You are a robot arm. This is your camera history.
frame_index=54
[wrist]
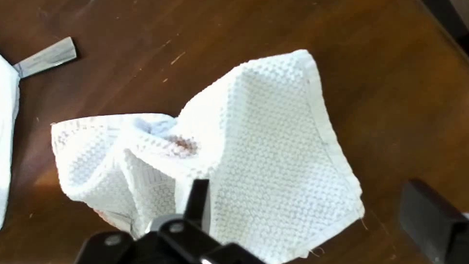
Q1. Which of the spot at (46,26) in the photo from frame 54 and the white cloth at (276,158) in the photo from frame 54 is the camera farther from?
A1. the spot at (46,26) in the photo from frame 54

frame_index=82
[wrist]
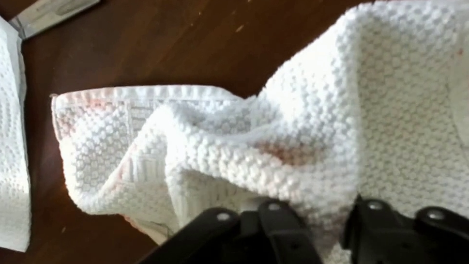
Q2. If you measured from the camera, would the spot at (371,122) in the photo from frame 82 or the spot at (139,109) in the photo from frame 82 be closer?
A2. the spot at (371,122) in the photo from frame 82

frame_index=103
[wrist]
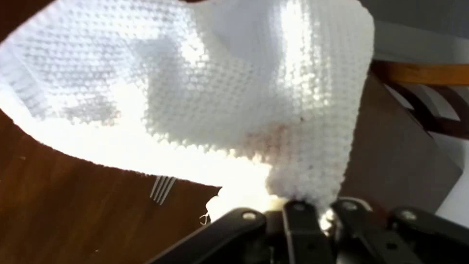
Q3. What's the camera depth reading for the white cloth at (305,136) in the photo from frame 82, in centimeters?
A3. 14.1 centimetres

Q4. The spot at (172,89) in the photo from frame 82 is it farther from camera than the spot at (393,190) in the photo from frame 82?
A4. yes

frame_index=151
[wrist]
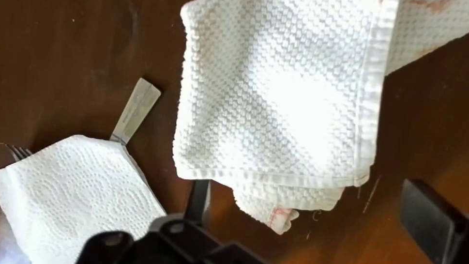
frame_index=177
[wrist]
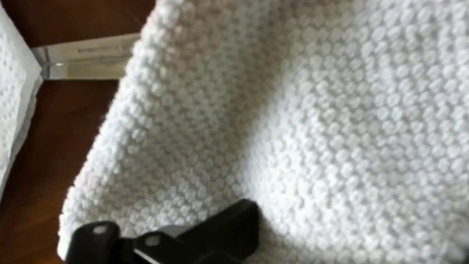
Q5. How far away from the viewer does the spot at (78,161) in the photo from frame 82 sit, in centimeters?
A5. 19.9 centimetres

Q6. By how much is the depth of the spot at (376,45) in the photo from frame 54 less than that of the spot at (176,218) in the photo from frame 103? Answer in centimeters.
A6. 15.6 centimetres

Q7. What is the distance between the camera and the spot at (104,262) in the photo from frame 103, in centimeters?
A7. 39.9 centimetres

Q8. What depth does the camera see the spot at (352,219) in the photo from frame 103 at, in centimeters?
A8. 11.8 centimetres

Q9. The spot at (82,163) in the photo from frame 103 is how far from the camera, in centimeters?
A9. 33.7 centimetres

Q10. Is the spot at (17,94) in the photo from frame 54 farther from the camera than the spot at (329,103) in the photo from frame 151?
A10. yes

